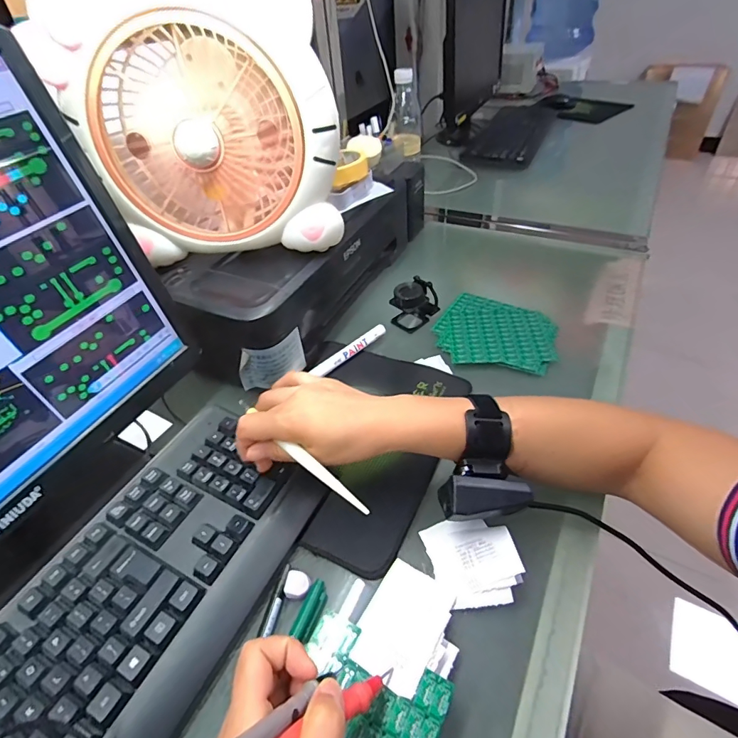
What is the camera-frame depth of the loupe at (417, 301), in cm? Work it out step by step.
Opposite edges: (414, 276), (413, 332)
True size across the view ≈ 7.7 cm
Size in pixels = √((414 - 413)² + (332 - 276)²) = 56 px
Focal length ≈ 430 px
Distance from the camera = focal length · true size / size in pixels = 430 · 7.7 / 56 = 59.1 cm
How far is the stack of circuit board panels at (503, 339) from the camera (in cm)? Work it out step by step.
Opposite edges: (433, 326), (555, 342)
True size across the view ≈ 16.3 cm
Size in pixels = √((555 - 433)² + (342 - 326)²) = 123 px
Distance from the camera = focal length · true size / size in pixels = 430 · 16.3 / 123 = 57.0 cm
